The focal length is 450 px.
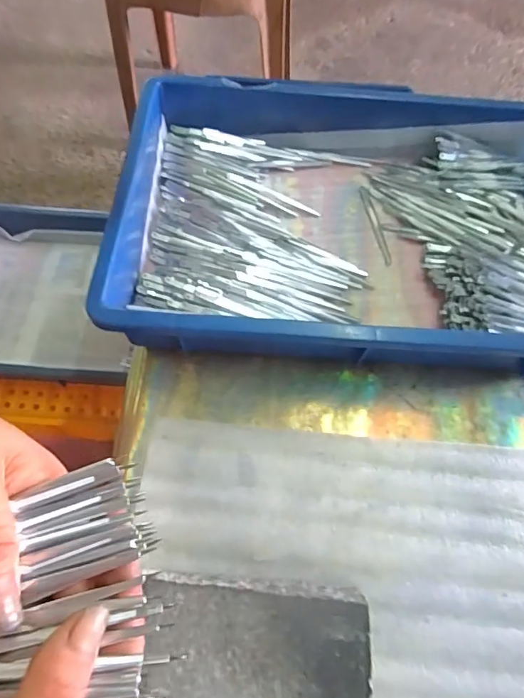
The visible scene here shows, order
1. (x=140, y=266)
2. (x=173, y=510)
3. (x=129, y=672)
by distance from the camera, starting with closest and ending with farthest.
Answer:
(x=129, y=672) → (x=173, y=510) → (x=140, y=266)

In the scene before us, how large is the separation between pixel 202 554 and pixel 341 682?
0.119m

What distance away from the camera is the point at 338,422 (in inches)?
15.01

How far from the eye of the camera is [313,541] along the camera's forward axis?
1.112ft

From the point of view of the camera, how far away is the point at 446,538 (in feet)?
1.126

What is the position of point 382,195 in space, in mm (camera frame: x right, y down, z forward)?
(127, -165, 473)

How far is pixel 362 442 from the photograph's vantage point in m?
0.373

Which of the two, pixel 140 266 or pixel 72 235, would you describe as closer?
pixel 140 266

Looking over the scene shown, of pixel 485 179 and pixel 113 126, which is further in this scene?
pixel 113 126

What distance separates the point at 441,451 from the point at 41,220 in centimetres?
70.0

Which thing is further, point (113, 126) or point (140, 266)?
point (113, 126)

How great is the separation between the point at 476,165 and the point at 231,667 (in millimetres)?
492

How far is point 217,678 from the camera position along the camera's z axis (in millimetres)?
256

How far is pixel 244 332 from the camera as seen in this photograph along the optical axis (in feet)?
1.085

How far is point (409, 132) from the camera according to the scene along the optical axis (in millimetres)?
477

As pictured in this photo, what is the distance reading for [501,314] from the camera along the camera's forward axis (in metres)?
0.364

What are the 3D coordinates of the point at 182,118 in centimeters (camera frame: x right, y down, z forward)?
(-8.6, -25.0, 47.4)

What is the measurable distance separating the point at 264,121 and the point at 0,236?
54.1cm

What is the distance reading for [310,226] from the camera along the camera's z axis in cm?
45.9

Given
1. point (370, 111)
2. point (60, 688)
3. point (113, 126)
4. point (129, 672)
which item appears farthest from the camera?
point (113, 126)

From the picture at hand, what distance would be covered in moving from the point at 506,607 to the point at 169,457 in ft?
0.864

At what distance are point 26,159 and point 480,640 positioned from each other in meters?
1.445

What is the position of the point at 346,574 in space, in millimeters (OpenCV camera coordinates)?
(60, 159, 330)
